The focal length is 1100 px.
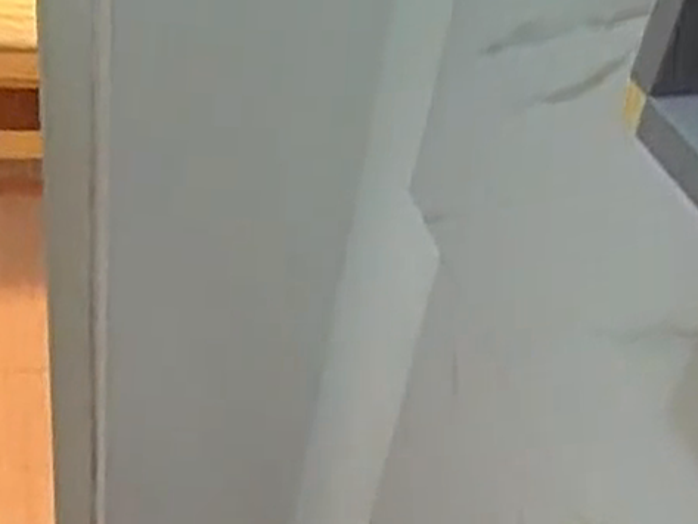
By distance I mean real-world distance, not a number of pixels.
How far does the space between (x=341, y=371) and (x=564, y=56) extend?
475 millimetres

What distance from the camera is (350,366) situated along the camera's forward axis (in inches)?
42.97

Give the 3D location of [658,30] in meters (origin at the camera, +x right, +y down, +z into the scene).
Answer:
(0.110, -0.083, 0.422)

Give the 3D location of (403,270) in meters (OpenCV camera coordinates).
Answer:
(0.047, 0.009, 1.016)

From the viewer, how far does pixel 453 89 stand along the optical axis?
88.2cm

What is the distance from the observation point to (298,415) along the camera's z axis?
1.169 m

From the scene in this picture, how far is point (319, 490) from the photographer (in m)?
1.166

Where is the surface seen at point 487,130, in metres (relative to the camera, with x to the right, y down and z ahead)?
(0.100, -0.096, 0.846)

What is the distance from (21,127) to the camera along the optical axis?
2375 millimetres

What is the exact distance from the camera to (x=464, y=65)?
866 mm

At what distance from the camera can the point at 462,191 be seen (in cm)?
90.4

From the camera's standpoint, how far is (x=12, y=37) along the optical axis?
92.96 inches

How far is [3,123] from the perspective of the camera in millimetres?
2367
